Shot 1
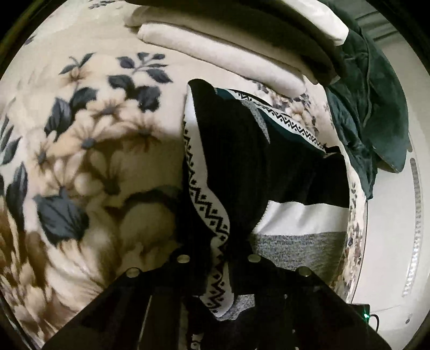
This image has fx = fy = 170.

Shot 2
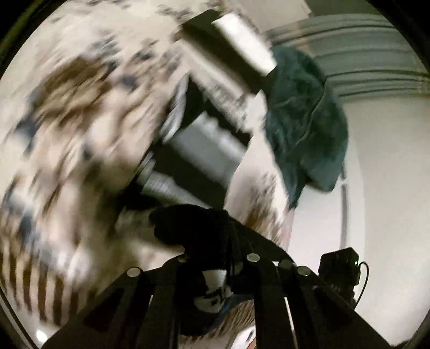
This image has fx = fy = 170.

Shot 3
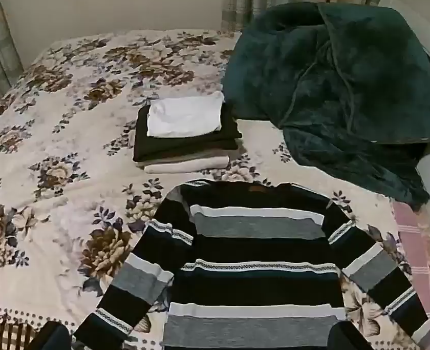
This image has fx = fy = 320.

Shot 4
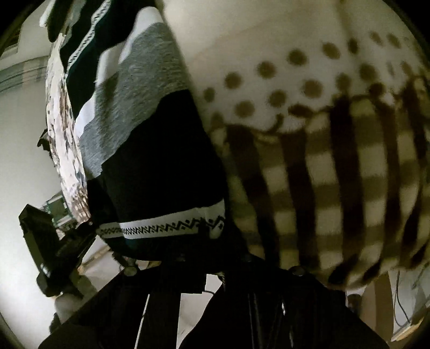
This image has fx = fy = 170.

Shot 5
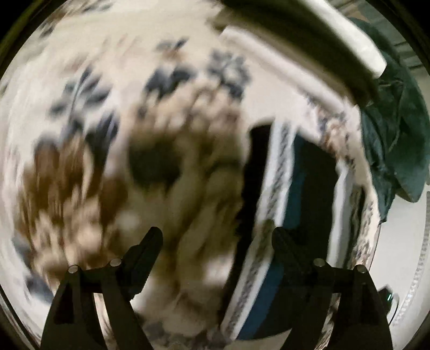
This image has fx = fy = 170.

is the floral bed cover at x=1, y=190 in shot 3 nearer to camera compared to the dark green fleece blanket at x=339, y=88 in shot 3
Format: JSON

{"result": true}

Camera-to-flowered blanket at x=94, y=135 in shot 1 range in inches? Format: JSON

{"result_in": 4.3}

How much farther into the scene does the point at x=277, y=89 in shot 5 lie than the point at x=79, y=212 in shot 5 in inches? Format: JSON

{"result_in": 4.5}

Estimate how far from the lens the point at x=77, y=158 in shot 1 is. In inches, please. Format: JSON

{"result_in": 3.9}

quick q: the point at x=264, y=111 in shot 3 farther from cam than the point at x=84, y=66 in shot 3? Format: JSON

{"result": false}

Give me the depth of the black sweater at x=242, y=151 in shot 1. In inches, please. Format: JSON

{"result_in": 5.0}

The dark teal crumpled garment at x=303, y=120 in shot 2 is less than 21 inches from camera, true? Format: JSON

{"result": false}

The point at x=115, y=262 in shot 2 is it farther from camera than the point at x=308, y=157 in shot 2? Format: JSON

{"result": false}

